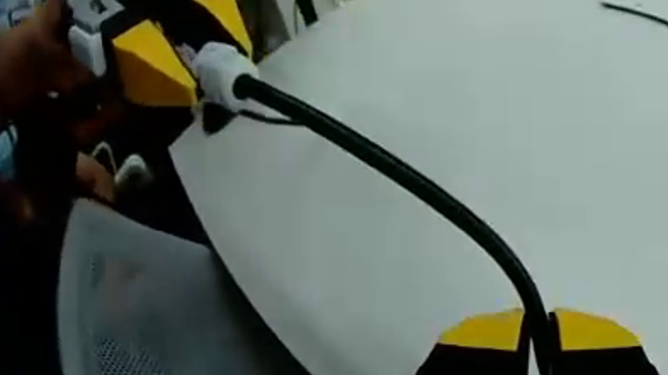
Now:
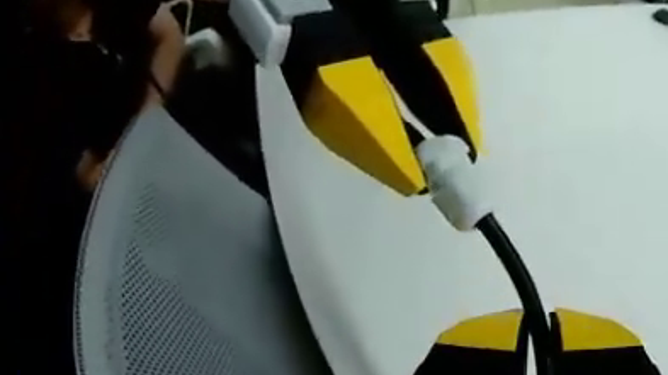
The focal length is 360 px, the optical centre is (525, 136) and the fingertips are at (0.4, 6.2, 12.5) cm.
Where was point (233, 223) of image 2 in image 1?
[182, 274]
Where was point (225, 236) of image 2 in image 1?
[176, 286]
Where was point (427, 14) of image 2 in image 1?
out of view
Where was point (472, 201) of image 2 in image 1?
[231, 70]
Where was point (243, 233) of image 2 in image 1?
[194, 280]
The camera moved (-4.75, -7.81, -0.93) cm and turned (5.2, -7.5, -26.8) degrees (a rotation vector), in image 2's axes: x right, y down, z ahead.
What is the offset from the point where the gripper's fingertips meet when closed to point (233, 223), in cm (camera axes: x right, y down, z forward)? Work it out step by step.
Match in image 1: (182, 274)
Lens distortion: too large to triangulate
Depth ≈ 22.3 cm
Right of the camera ≈ -24.7 cm
Down from the camera ≈ 7.4 cm
Offset = (right, down, depth) - fingertips = (-24.7, 7.4, 22.3) - (0.4, 6.2, 12.5) = (-25.1, 1.2, 9.8) cm
Would closing now pinch that exact spot? no
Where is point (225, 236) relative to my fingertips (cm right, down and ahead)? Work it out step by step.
Match in image 1: (176, 286)
Lens distortion: too large to triangulate
Depth ≈ 20.4 cm
Right of the camera ≈ -24.1 cm
Down from the camera ≈ 8.1 cm
Offset = (right, down, depth) - fingertips = (-24.1, 8.1, 20.4) - (0.4, 6.2, 12.5) = (-24.5, 1.9, 7.9) cm
Would closing now pinch that exact spot? no
